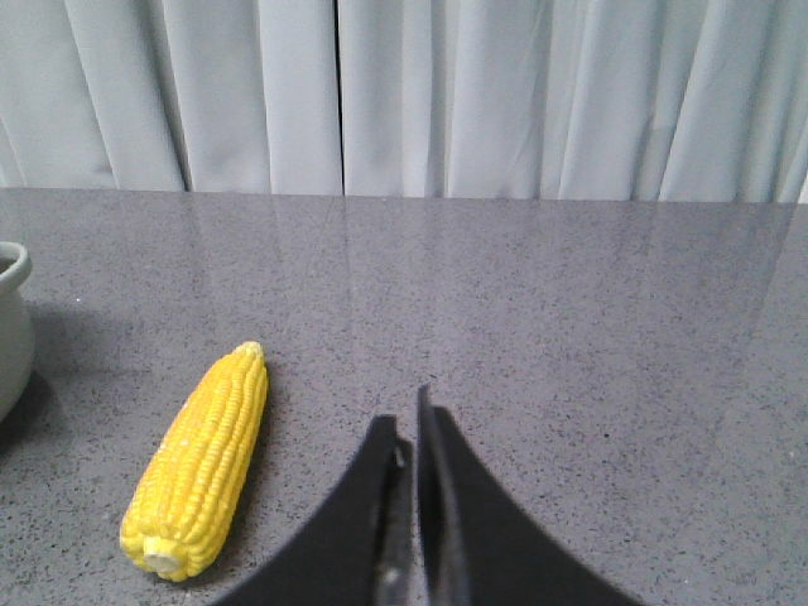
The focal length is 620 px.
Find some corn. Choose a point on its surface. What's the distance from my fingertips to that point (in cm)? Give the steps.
Where the fingertips would meet: pixel (416, 458), depth ≈ 11.7 cm
Corn: pixel (178, 518), depth ≈ 30.1 cm
Forward = object depth − fingertip depth = 30.1 − 11.7 = 18.4 cm
Right of the fingertips ≈ -10.9 cm
Down from the fingertips ≈ 7.8 cm
Distance = √(forward² + right² + down²) = √(18.4² + (-10.9)² + 7.8²) = 22.8 cm
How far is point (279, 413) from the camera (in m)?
0.429
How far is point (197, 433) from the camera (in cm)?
34.5
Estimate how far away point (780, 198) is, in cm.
76.3
